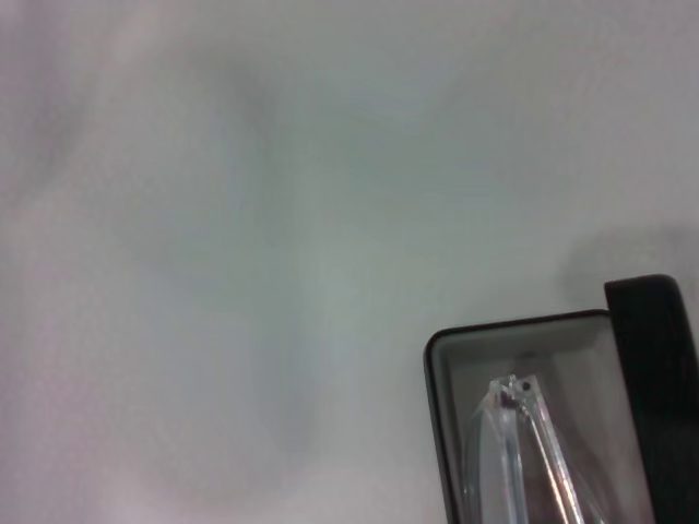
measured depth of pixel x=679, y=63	25.6cm
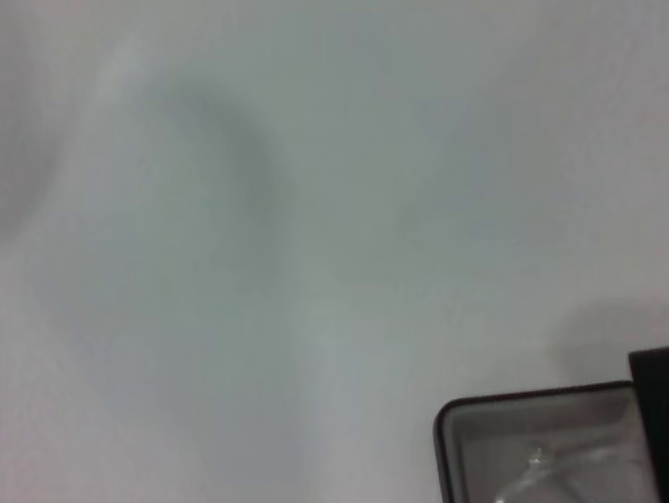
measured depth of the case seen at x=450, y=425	24.7cm
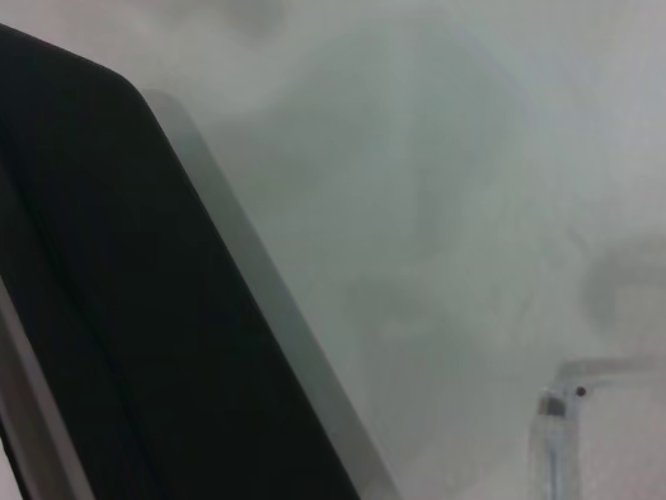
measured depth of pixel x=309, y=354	22.4cm
